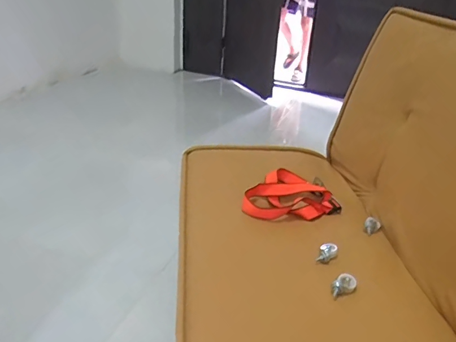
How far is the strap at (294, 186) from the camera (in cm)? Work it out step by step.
Edge pixels: (241, 207), (342, 208)
Real span: about 26.4 cm
Span in the image = sqrt((342 - 241)^2 + (208 - 207)^2) = 101 px
Focal length: about 430 px
Depth = focal length * real span / span in the image = 430 * 26.4 / 101 = 112.4 cm
